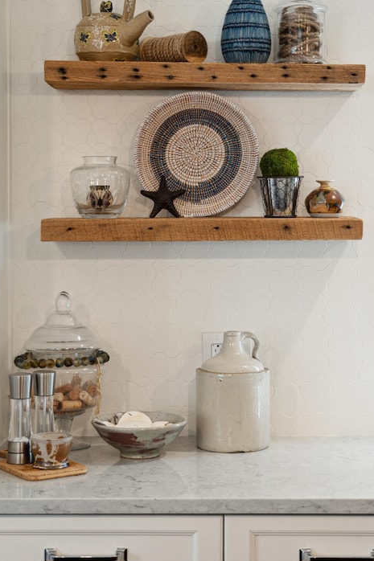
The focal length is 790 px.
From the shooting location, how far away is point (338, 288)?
2275 mm

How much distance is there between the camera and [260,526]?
172 centimetres

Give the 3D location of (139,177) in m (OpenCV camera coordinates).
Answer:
(-0.13, -0.29, 2.20)

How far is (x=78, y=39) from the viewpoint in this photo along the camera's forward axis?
2.12m

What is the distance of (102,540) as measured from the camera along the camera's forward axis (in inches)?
68.1

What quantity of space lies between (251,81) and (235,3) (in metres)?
0.23

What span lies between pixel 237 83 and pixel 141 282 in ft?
2.06

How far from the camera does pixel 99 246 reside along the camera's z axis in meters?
2.28

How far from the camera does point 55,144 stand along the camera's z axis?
2269 millimetres

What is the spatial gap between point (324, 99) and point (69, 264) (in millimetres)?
881

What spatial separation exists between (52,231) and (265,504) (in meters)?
0.89

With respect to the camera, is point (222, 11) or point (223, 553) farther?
point (222, 11)

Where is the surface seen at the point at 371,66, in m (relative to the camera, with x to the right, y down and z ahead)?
(0.54, -0.62, 2.24)

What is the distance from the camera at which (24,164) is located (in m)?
2.27

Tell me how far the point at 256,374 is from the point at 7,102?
41.1 inches

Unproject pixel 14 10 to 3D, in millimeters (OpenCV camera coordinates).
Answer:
(-496, -775, 2250)

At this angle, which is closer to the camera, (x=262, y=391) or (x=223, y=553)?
(x=223, y=553)

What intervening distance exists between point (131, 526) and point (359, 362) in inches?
34.8

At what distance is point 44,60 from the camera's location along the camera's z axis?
2.25 m

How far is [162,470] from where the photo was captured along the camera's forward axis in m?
1.92

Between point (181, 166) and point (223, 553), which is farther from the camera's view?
point (181, 166)
